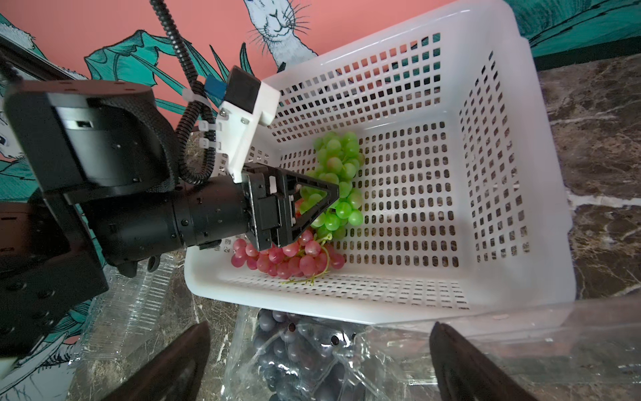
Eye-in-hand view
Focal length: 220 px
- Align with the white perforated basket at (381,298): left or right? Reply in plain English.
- The white perforated basket at (381,298) is positioned to the gripper's right.
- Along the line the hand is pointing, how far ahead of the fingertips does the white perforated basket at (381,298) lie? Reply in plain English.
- The forward offset of the white perforated basket at (381,298) from the gripper's fingertips along the gripper's pointing direction is 7.1 centimeters.
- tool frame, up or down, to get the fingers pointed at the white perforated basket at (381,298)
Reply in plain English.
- To aim directly at the white perforated basket at (381,298), the end effector must shift, in its own frame, down.
